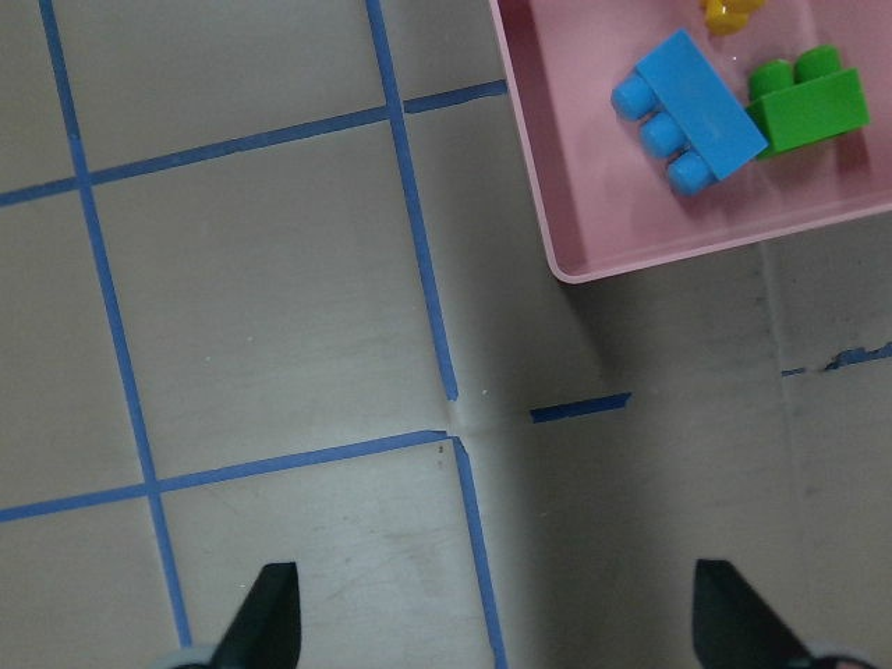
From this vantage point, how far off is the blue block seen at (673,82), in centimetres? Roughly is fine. It's about 42cm away.
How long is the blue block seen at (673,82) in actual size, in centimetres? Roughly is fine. Approximately 9cm.
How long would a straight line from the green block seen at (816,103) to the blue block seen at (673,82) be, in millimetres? They're about 93mm apart.
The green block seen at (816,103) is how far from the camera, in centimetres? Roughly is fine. 42cm from the camera.
